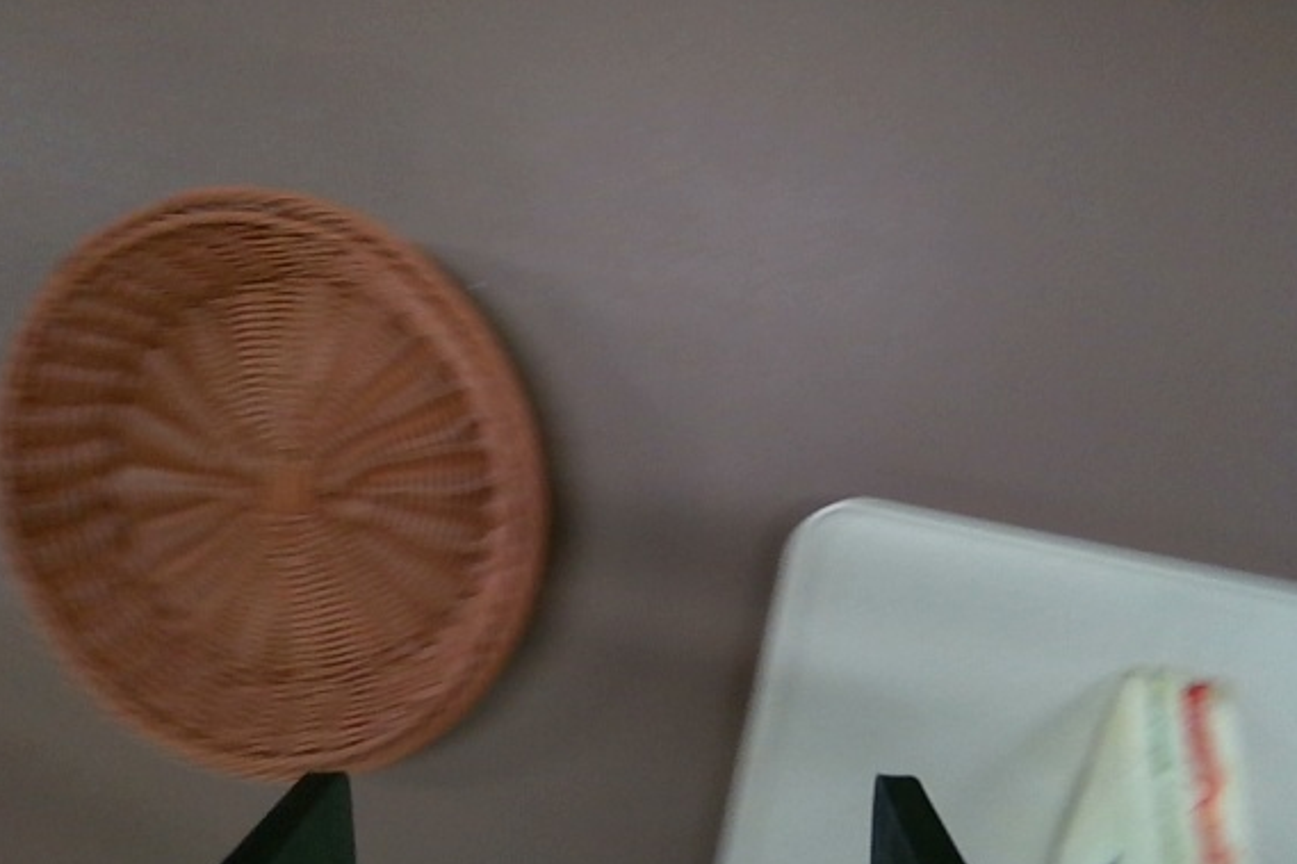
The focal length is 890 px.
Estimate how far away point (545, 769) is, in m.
0.489
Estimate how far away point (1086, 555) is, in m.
0.435
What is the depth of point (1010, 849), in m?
0.462
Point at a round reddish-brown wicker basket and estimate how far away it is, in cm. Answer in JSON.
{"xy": [272, 484], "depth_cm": 47.3}
